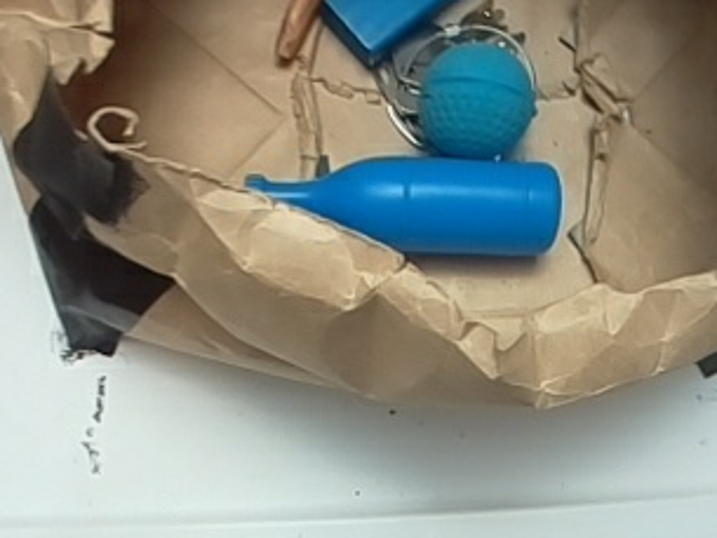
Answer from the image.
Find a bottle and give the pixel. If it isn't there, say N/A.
(417,200)
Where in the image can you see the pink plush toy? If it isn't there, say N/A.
N/A
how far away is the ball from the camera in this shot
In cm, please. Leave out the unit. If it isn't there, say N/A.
27.7
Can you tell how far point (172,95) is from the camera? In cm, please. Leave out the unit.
30.8
